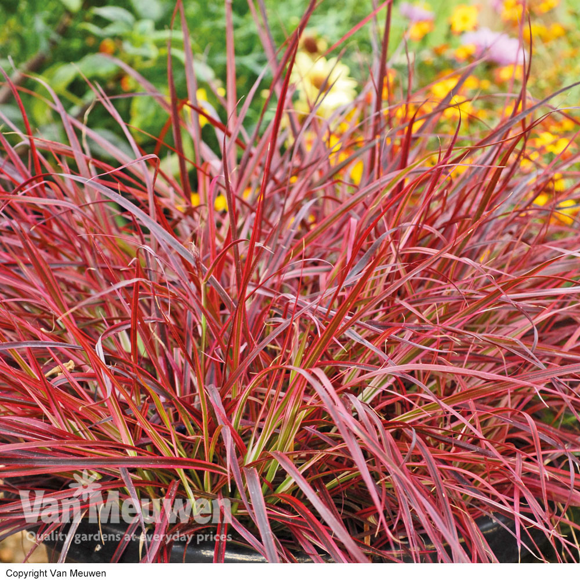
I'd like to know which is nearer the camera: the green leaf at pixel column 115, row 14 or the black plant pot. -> the black plant pot
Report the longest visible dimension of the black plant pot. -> about 0.306 m
